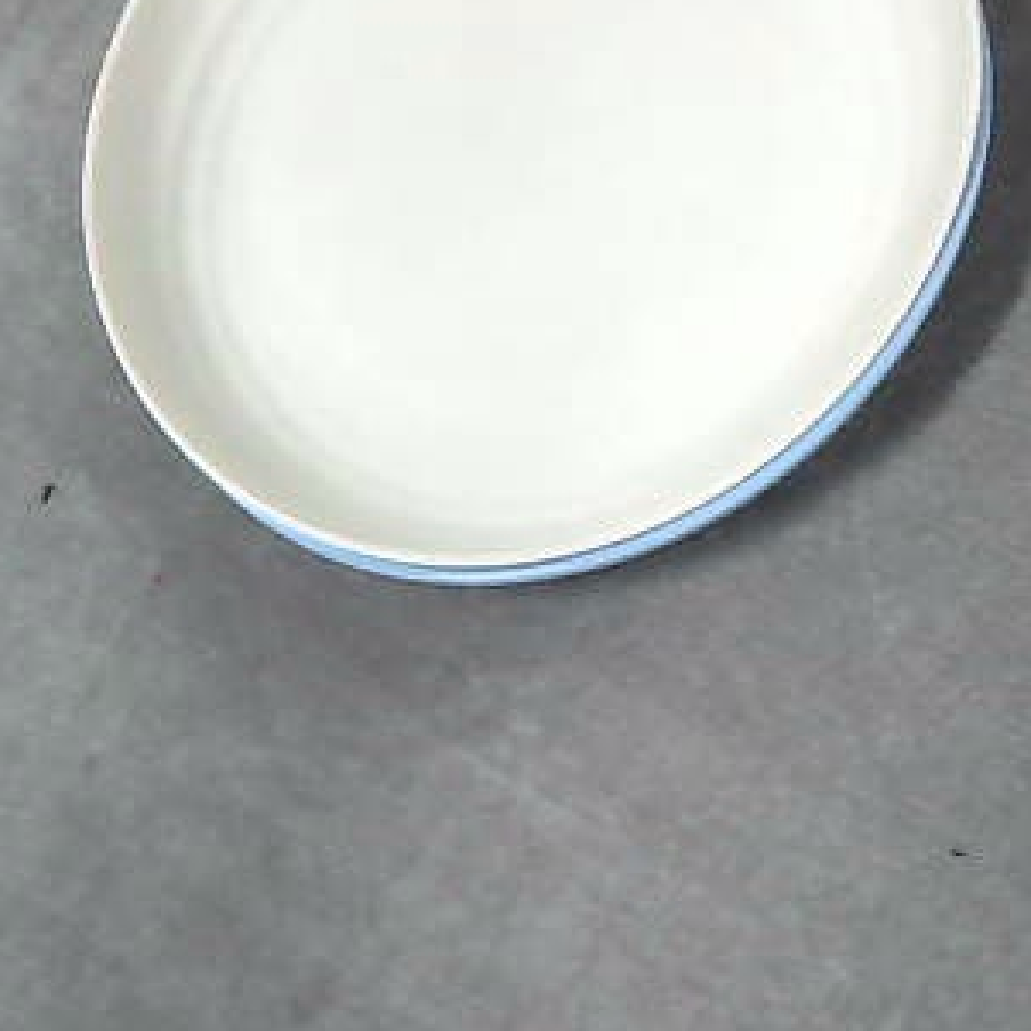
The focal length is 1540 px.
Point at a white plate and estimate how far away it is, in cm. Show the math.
Location: (505, 231)
Edge pixels: (90, 248), (953, 248)
Apparent size = 953 − 90 = 863 px
Physical size ≈ 19.7 cm
Distance = focal length × physical size ÷ apparent size = 1540 × 19.7 ÷ 863 = 35.2 cm
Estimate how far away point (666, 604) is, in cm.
33.5
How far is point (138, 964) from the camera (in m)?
0.35
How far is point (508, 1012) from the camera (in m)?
0.32
